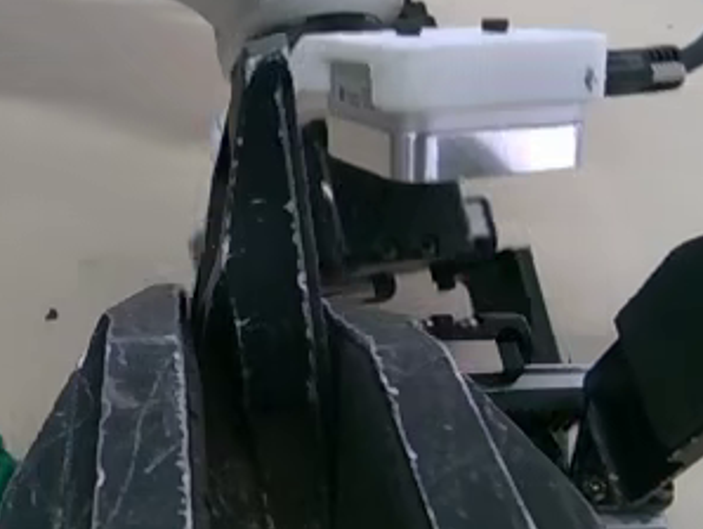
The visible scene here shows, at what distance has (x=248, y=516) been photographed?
8.9cm

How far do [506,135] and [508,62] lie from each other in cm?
1.3

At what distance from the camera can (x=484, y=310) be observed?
0.22 meters

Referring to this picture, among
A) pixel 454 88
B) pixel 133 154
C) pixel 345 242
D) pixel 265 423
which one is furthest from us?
pixel 133 154

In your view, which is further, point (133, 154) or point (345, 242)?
point (133, 154)

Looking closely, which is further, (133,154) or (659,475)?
(133,154)

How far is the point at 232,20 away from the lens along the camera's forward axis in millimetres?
244

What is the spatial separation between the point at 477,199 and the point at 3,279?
125 millimetres

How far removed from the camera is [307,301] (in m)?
0.08

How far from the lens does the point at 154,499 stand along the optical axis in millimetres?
62

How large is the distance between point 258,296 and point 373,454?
0.65 inches

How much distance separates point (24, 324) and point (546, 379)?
0.425ft

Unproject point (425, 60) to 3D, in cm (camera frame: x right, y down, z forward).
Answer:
(1.2, -3.4, 15.6)

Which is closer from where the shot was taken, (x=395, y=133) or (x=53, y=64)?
(x=395, y=133)

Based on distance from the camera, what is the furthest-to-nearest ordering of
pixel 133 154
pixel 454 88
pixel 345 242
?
1. pixel 133 154
2. pixel 345 242
3. pixel 454 88

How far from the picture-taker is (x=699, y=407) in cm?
15.8

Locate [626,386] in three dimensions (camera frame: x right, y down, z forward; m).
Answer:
(0.048, 0.021, 0.174)

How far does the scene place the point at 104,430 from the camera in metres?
0.07

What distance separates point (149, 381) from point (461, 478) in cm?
2.6

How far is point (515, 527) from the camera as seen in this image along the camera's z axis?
0.07 meters

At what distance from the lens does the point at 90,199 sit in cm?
26.6

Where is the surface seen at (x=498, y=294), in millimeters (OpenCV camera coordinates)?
(33, 6, 222)

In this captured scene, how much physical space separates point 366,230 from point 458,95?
0.163ft
